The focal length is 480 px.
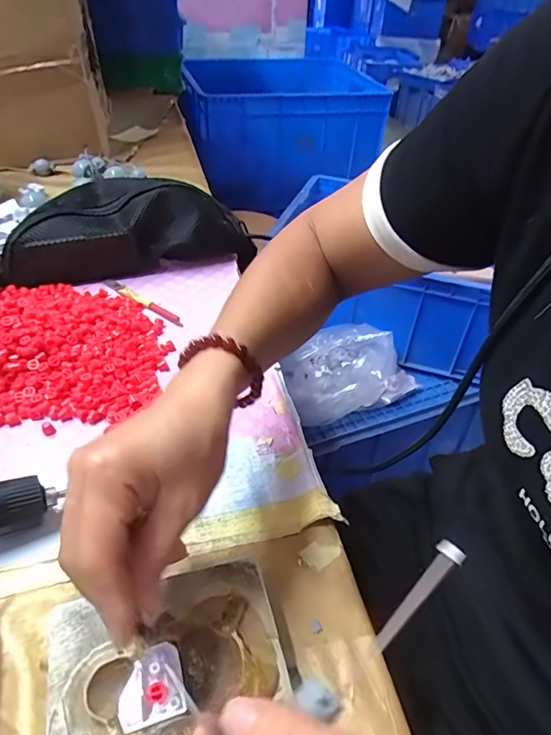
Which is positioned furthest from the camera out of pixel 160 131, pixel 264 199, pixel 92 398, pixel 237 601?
pixel 264 199

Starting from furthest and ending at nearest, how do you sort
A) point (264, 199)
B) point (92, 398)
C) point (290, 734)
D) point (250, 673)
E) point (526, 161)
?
point (264, 199) > point (92, 398) > point (250, 673) > point (526, 161) > point (290, 734)

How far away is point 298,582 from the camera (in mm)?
299

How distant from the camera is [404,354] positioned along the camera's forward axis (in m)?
1.01

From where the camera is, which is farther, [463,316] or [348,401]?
[463,316]

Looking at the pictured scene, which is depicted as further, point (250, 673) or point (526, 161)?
point (250, 673)

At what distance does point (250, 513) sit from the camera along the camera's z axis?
0.33 meters

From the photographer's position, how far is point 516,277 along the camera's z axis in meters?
0.23

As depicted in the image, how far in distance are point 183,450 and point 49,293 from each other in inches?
15.16

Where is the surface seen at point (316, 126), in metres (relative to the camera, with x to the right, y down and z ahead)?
(0.132, -0.783, 1.549)

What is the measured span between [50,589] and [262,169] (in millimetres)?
1418

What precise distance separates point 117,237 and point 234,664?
0.44 meters

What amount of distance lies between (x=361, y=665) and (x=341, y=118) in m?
1.65

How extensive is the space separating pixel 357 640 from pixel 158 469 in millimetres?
167

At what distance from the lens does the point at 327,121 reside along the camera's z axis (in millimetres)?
1555

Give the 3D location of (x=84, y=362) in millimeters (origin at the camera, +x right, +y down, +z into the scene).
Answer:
(-167, -4, 416)

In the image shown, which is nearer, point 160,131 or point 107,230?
point 107,230

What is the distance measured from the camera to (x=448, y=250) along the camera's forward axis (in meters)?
0.30

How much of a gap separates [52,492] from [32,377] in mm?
129

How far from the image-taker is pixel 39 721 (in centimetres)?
24.1

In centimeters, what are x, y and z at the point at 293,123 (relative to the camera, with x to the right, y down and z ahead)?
(5.6, -77.8, 151.6)

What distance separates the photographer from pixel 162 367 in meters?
0.44

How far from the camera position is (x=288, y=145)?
151.6 cm
